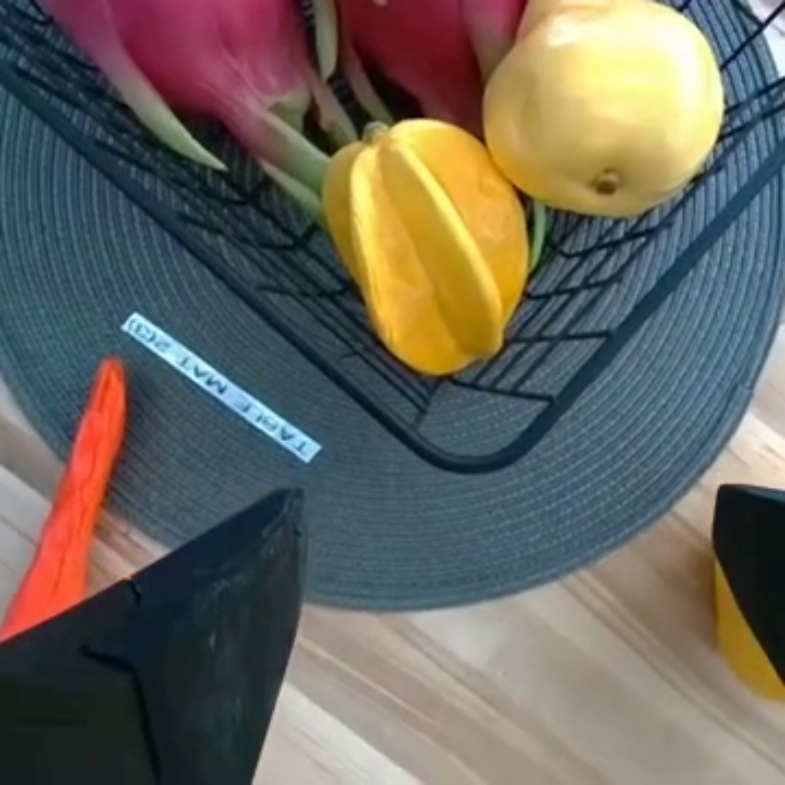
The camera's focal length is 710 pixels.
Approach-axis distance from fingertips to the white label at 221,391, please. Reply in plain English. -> Roughly 19.0 centimeters.
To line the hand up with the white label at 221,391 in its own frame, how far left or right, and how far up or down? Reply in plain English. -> Shift 11.0 centimeters to the left and 5.1 centimeters down.
